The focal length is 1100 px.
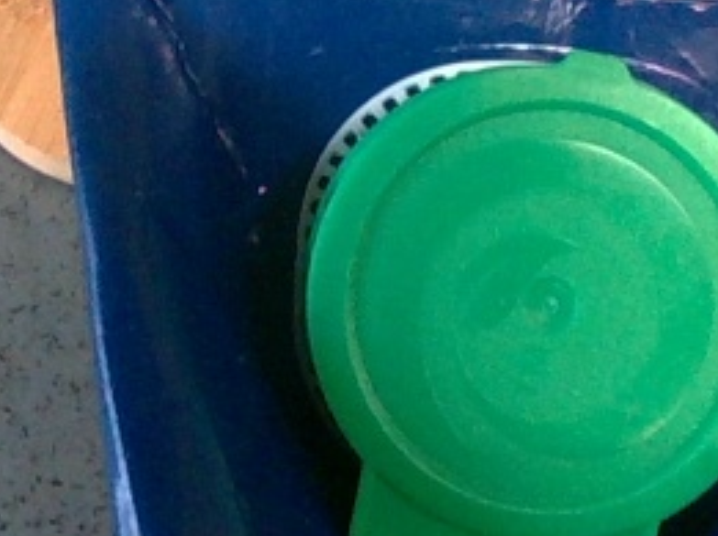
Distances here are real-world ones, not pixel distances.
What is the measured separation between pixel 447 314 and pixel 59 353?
22.5 cm

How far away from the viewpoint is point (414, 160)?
0.071 m

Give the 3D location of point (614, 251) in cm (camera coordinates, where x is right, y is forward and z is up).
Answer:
(1.7, 7.1, 0.1)

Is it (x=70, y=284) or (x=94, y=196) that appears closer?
(x=94, y=196)

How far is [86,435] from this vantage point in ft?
0.879

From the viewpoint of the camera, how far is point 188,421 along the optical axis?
0.072 m

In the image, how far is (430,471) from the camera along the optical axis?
7.2 centimetres

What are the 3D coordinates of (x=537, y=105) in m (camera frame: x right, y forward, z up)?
(0.012, 0.070, 0.011)

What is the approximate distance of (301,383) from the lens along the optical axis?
0.263ft

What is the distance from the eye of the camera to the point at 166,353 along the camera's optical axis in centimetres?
7.2

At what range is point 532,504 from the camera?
72 millimetres

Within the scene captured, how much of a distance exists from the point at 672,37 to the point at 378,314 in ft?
0.104

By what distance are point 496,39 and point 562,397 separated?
1.08 inches

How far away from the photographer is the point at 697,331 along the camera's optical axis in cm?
7.1

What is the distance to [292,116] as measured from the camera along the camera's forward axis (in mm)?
83

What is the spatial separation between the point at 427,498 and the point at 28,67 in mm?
285

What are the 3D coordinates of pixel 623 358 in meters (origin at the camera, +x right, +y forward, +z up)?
(0.017, 0.072, -0.006)

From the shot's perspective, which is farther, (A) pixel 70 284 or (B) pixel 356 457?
(A) pixel 70 284

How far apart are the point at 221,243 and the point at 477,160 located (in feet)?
0.066
